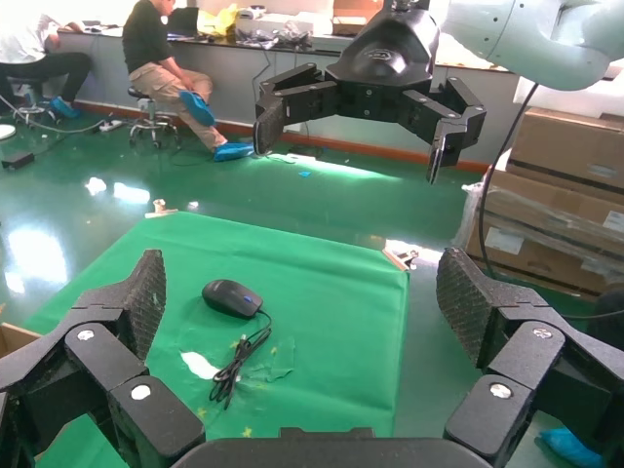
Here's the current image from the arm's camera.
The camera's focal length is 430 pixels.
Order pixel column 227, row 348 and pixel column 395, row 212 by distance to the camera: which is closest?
Pixel column 227, row 348

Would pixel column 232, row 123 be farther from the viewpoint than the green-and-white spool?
No green-and-white spool in this image

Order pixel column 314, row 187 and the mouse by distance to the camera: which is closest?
The mouse

